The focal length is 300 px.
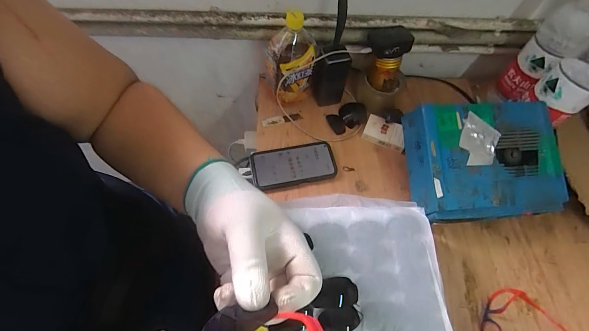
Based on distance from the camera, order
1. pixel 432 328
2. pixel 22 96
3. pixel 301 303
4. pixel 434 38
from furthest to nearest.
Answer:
pixel 434 38 → pixel 432 328 → pixel 22 96 → pixel 301 303

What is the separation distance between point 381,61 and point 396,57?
0.093 feet

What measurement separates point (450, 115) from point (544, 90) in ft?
0.700

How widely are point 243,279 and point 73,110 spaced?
23.1 centimetres

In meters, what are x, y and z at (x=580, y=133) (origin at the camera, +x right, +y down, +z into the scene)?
(0.585, -0.065, 0.621)

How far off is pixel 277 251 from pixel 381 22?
55.6 cm

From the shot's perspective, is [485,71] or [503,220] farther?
[485,71]

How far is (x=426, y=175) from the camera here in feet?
1.675

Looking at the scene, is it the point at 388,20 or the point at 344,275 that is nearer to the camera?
the point at 344,275

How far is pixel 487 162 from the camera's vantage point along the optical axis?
1.679 ft

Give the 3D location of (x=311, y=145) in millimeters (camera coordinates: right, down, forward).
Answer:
(34, -41, 625)

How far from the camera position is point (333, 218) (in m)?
0.438

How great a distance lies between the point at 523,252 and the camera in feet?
1.814

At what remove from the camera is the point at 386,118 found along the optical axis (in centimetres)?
64.6

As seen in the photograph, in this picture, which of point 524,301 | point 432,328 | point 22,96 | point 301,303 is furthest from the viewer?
point 524,301

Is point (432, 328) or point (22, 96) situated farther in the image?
point (432, 328)

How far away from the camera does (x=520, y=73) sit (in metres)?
0.632

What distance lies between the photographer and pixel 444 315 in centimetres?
38.2

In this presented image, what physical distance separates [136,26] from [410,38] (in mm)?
531

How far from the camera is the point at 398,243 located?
16.75 inches

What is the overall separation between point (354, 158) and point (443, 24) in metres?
0.329

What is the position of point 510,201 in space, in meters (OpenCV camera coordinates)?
(0.352, 0.059, 0.495)

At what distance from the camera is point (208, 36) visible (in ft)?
2.035
